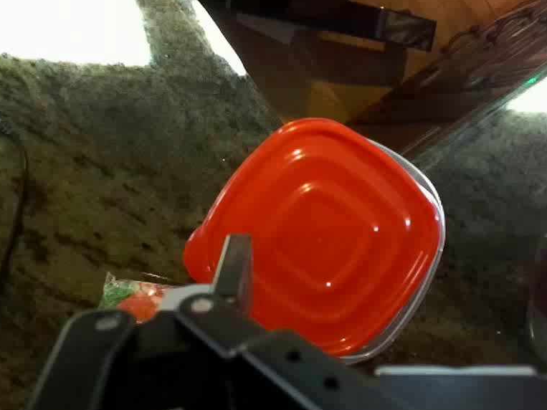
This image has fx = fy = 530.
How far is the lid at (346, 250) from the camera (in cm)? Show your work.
Actual size ≈ 16.6 cm
Opposite edges: (233, 175), (421, 300)
Size in the image = √((421 − 233)² + (300 − 175)²) = 226 px
Distance from the camera = focal length × actual size ÷ size in the image = 530 × 16.6 ÷ 226 = 38.9 cm
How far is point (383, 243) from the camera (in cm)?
38.7
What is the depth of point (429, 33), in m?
1.27
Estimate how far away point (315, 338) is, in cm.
37.3
